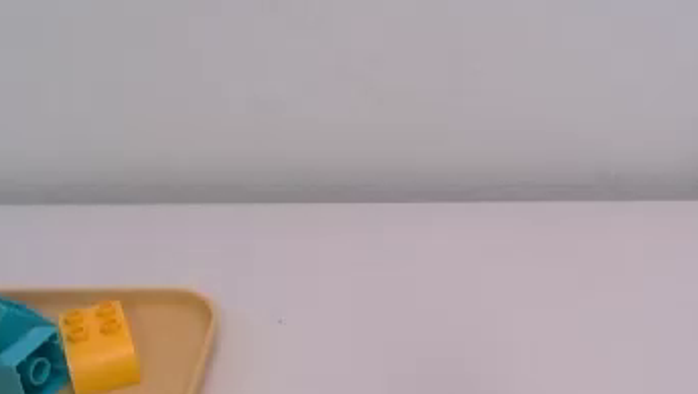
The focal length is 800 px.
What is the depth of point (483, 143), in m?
0.57
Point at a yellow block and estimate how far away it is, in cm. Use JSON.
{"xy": [98, 350], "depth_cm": 38.6}
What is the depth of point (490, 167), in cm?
57.9
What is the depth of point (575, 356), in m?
0.42
